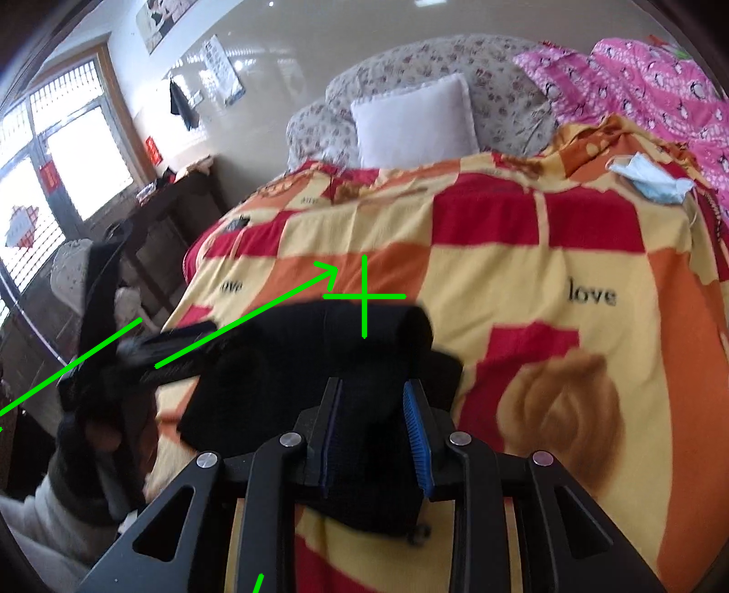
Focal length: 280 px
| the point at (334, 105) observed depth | 85.0 cm. |
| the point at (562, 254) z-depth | 23.0 cm. |
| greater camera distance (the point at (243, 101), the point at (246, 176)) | The point at (246, 176). |
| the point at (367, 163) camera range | 78.1 cm. |
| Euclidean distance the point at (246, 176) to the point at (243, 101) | 52.8 cm. |
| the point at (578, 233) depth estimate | 22.5 cm. |
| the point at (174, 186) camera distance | 134.8 cm. |
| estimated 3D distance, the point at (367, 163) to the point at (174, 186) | 141.3 cm. |
